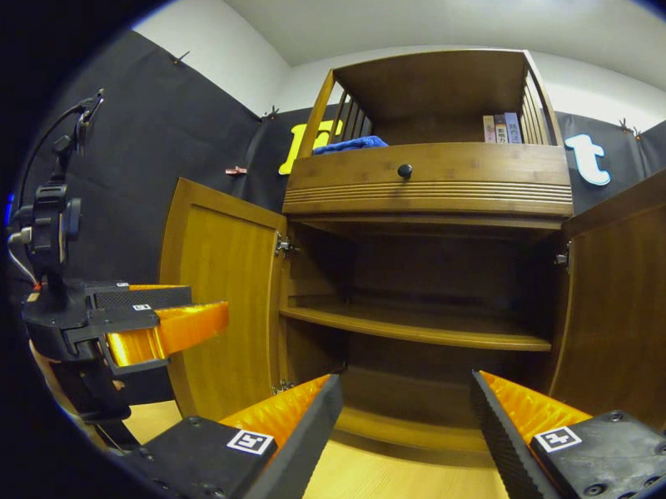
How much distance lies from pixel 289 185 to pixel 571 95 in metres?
1.583

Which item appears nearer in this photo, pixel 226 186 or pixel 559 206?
pixel 559 206

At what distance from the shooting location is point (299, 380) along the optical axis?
0.618 m

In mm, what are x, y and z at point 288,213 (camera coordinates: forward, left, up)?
(563, 98, 87)

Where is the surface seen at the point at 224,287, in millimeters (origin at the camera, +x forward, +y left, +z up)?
(433, 192, -70)

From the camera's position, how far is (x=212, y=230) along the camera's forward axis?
0.407 metres

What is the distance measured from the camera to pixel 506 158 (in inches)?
13.97

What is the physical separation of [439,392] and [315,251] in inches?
24.15

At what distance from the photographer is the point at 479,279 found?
27.20 inches

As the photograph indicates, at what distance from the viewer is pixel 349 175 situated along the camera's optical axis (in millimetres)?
505

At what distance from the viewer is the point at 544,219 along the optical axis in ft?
1.029

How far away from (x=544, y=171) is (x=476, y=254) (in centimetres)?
43.5

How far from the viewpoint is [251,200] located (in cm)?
115.9

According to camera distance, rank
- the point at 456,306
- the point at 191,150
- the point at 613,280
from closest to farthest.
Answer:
1. the point at 613,280
2. the point at 456,306
3. the point at 191,150

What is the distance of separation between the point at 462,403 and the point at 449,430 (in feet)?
0.521

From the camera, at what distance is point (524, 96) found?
0.523 m

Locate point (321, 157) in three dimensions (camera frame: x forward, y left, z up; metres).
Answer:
(0.553, 0.033, 0.225)

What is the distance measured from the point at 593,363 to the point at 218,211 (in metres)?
0.583

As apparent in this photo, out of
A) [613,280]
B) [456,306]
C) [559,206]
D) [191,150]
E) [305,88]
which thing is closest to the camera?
[613,280]

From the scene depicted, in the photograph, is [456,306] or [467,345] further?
[456,306]

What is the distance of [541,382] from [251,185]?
1283 millimetres

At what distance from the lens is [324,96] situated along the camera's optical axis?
2.194ft

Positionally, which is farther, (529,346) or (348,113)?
(348,113)
